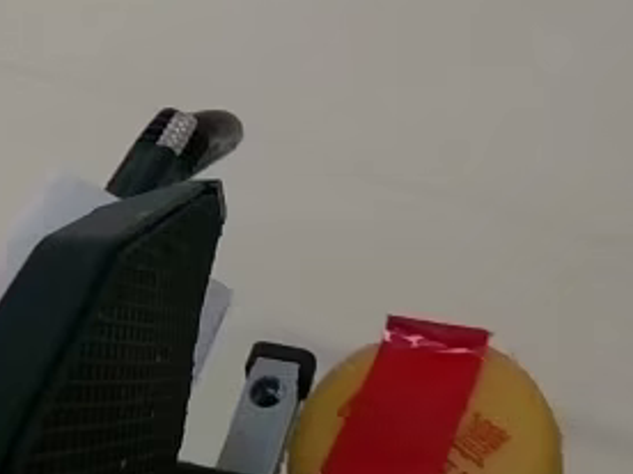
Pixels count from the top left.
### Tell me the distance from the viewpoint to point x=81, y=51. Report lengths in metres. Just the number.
0.472

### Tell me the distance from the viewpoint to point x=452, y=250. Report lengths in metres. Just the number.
0.338

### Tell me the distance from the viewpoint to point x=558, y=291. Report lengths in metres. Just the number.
0.317

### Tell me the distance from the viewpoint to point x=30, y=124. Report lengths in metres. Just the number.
0.436

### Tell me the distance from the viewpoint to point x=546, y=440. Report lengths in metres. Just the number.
0.092

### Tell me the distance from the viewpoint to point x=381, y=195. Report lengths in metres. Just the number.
0.363

